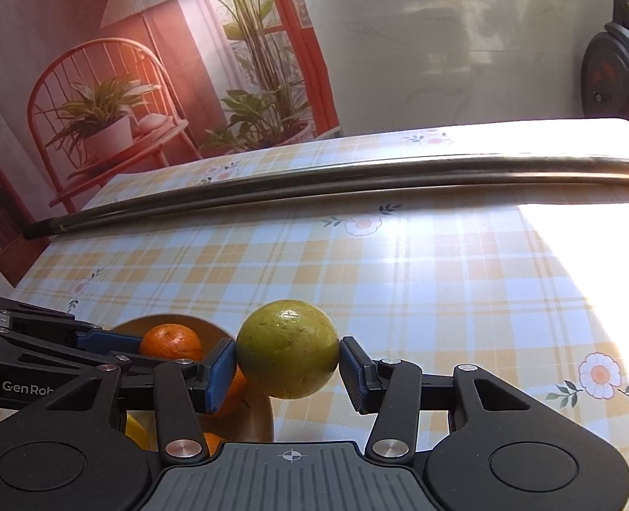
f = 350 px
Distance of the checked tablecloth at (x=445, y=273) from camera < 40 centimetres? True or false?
True
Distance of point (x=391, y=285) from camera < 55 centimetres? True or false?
True
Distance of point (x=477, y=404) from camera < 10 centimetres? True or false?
True
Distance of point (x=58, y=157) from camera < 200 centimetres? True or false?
True
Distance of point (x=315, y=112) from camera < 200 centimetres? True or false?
True
